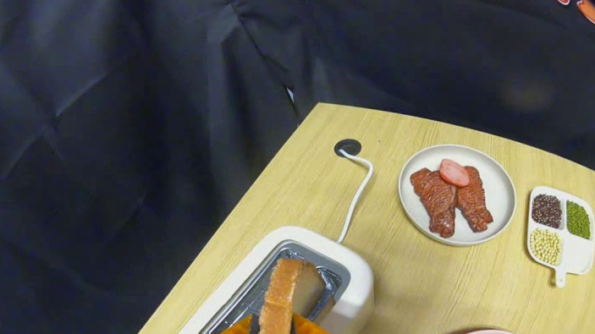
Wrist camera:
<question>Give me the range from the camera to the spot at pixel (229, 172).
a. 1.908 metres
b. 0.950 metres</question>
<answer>b</answer>
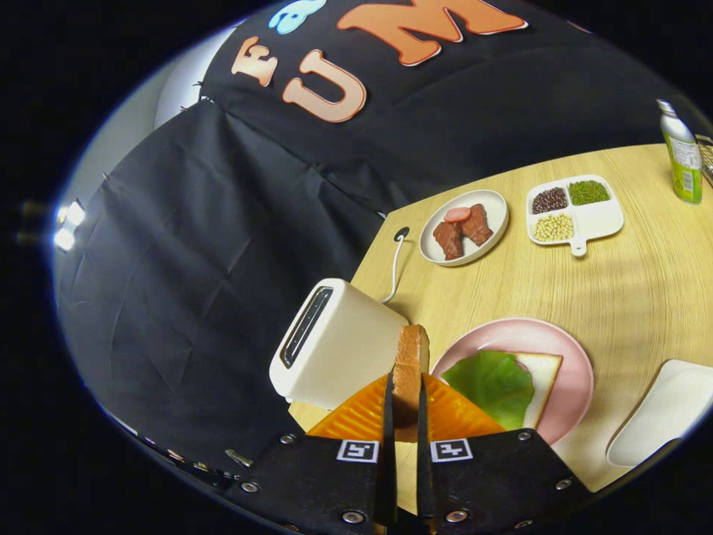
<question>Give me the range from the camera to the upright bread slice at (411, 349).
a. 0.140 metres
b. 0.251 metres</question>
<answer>a</answer>
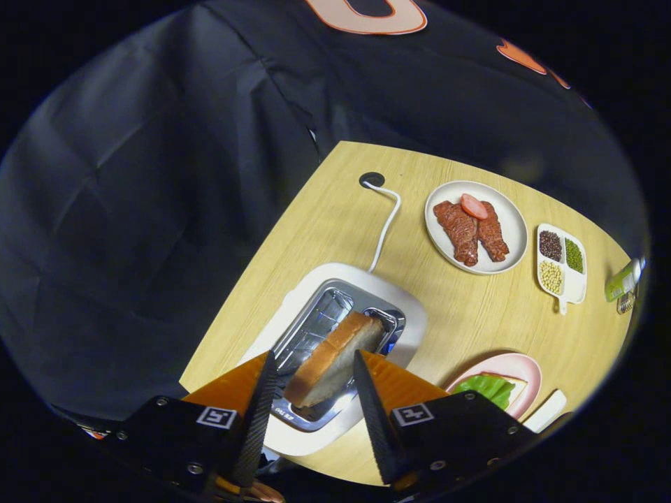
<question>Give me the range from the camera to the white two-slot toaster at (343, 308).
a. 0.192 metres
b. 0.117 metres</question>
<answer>a</answer>
